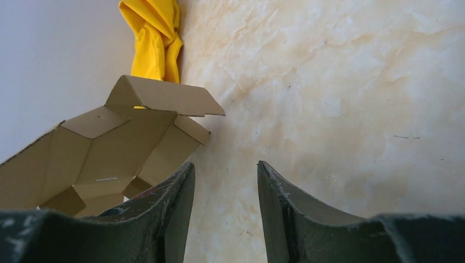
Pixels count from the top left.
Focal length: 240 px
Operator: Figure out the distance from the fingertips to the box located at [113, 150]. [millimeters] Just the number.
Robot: 174
